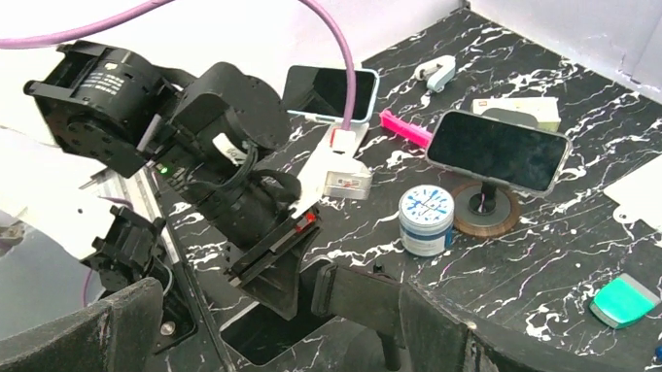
| the phone at [510, 154] distance to camera | 48.3 cm |
| the phone at [510, 154] L/R | right |
